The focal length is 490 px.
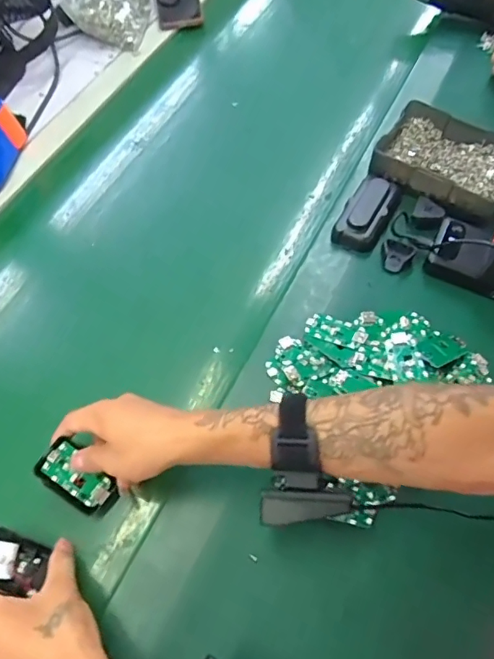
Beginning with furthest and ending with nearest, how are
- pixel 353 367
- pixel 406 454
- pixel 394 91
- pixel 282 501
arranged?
pixel 394 91 > pixel 353 367 > pixel 282 501 > pixel 406 454

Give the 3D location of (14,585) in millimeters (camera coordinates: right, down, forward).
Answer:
(-195, 214, 411)

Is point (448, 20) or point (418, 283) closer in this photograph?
point (418, 283)

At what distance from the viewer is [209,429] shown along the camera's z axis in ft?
1.23

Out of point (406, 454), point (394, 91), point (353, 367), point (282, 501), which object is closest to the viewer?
point (406, 454)

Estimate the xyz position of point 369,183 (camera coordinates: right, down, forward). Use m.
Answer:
(0.152, -0.181, 0.613)

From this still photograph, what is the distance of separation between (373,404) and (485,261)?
25.3 cm

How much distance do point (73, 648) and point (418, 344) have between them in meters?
0.39

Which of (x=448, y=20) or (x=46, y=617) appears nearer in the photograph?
(x=46, y=617)

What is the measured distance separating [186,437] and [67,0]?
817mm

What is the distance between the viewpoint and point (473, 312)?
22.10 inches

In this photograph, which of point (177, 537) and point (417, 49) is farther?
point (417, 49)

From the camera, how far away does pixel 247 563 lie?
0.43 meters

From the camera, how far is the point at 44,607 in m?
0.37

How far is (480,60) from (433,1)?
138mm

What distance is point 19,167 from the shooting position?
68.8cm

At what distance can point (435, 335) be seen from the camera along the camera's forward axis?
0.52m

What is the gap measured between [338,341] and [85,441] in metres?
0.27

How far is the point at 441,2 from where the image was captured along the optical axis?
0.79 metres

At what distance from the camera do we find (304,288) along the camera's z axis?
573 mm

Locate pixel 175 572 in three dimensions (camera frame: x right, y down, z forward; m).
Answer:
(-0.062, 0.208, 0.426)

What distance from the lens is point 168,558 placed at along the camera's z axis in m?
0.43

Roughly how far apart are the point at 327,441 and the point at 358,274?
26.1 cm
